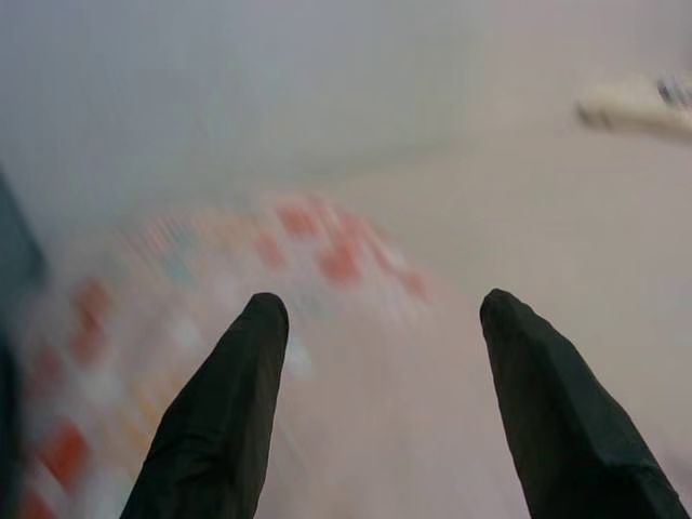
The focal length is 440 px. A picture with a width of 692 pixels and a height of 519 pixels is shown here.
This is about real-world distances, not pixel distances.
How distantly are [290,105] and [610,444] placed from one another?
83.0cm

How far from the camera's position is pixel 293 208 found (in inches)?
15.67

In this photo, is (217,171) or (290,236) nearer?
(290,236)

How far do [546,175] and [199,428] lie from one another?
3.006 ft

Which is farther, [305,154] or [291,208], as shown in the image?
[305,154]

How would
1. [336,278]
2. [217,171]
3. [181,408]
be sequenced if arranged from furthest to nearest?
[217,171] → [336,278] → [181,408]

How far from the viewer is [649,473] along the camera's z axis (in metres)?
0.06

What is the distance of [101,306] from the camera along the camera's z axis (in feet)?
1.04

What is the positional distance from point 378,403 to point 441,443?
0.134 feet

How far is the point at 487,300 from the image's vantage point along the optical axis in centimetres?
10.7

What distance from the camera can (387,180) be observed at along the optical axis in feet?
2.88

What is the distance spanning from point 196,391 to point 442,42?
95.6 cm

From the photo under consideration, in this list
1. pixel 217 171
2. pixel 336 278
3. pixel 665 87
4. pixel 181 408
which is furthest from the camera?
pixel 665 87

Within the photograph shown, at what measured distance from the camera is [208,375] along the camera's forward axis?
0.239 ft

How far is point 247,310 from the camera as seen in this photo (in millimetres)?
100

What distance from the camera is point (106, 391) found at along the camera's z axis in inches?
10.23

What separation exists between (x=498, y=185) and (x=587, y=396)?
2.678 feet

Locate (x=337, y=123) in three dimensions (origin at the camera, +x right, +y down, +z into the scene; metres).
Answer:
(-0.020, -0.266, 0.866)

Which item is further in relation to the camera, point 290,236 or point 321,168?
point 321,168

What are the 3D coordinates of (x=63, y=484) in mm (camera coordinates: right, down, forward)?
(-149, 118, 231)

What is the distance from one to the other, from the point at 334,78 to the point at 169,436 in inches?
33.41

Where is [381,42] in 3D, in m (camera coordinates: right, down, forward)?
(0.062, -0.411, 0.836)

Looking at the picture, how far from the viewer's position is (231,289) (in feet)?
0.98
